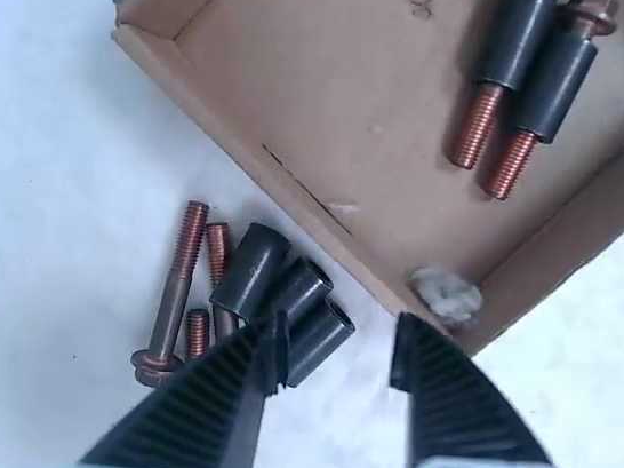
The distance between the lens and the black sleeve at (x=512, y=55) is 7 in.
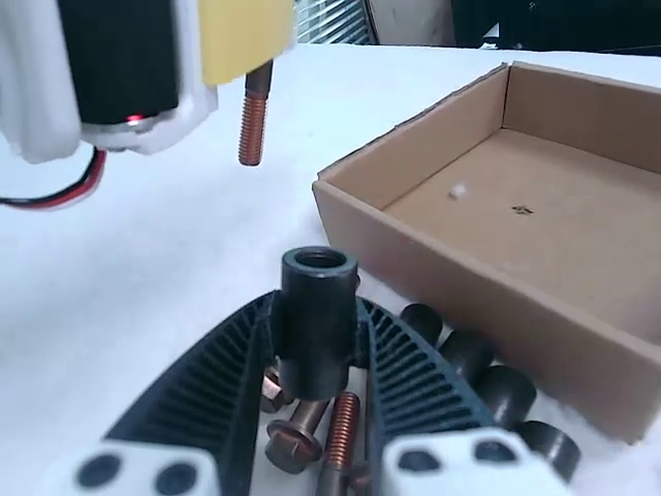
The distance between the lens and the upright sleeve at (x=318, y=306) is 5 in.
